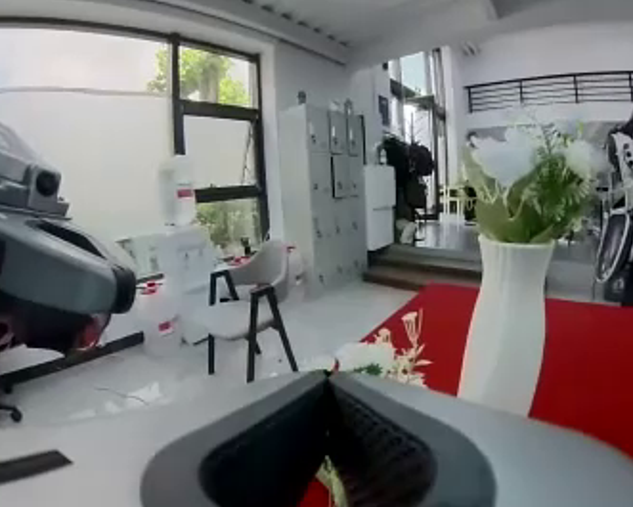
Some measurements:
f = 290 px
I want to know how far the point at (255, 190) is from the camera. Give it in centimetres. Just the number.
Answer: 316.0
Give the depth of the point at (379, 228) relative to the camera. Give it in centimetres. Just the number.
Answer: 347.7
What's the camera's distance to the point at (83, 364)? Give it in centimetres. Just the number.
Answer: 179.2
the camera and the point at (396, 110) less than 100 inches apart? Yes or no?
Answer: no
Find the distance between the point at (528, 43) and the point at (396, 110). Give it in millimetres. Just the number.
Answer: 4967
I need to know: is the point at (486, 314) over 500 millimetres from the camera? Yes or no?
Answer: no
